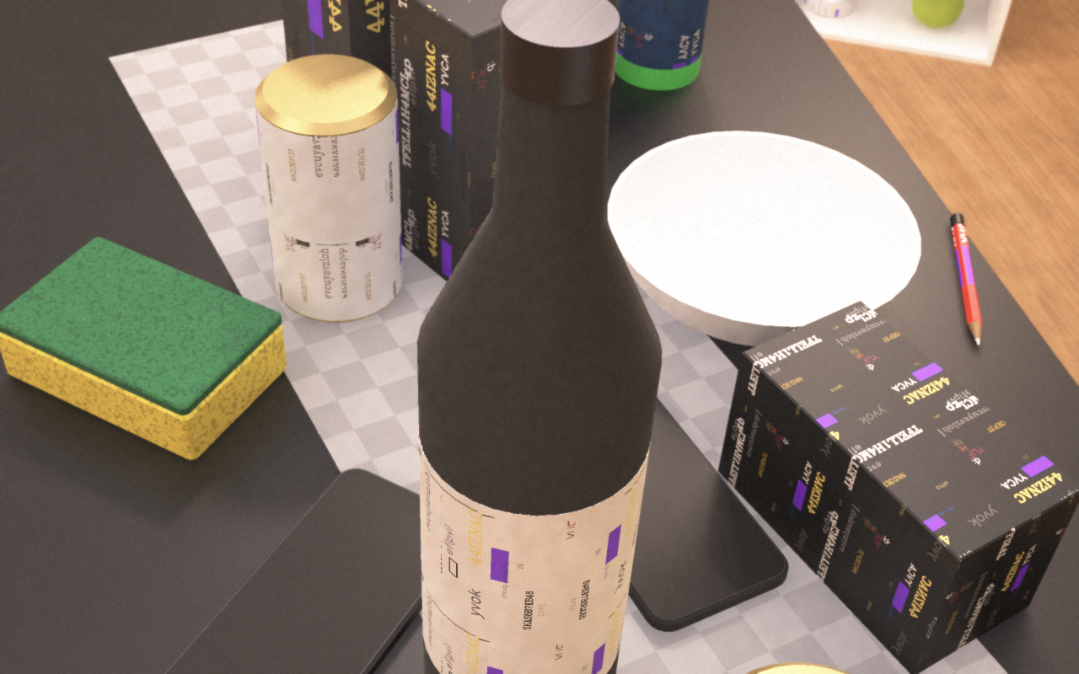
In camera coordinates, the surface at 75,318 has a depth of 64.4 cm.
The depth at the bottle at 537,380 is 39.3 cm.
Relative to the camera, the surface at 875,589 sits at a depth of 56.4 cm.
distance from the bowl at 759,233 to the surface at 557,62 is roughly 43.9 cm
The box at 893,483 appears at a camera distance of 53.7 cm.
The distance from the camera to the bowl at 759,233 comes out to 76.3 cm.
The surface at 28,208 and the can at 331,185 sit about 22.1 cm from each other.
